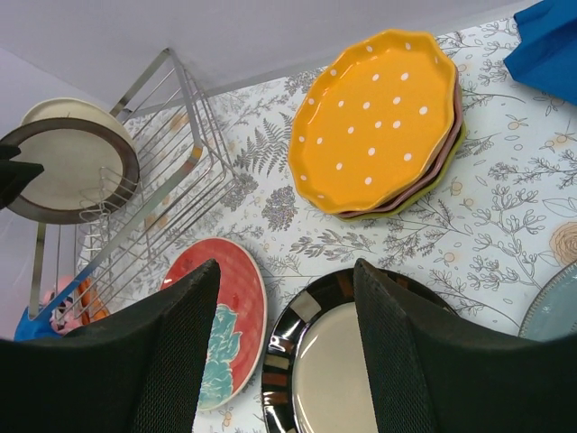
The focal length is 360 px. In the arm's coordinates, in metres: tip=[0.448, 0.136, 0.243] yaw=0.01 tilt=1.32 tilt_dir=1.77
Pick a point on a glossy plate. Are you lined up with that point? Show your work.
Glossy plate: at (373, 121)
Where the gripper would land, going straight down: (434, 318)
Error right in the image ≈ -0.018 m
Error up in the image ≈ 0.192 m
Image right, in the arm's axes = (cos(yaw), sin(yaw)) = (cos(0.01), sin(0.01)) = (1.000, 0.010)
Image up, in the arm's axes = (-sin(yaw), cos(yaw)) = (-0.010, 1.000)
Move = error right · image right + error up · image up = -0.018 · (1.000, 0.010) + 0.192 · (-0.010, 1.000) = (-0.020, 0.192) m
Target = tip + move = (0.448, 0.136) + (-0.020, 0.192) = (0.428, 0.328) m
Distance to move = √((-0.020)² + 0.192²) = 0.193 m
Lined up (within 0.02 m)? 0.193 ≥ 0.02, so no
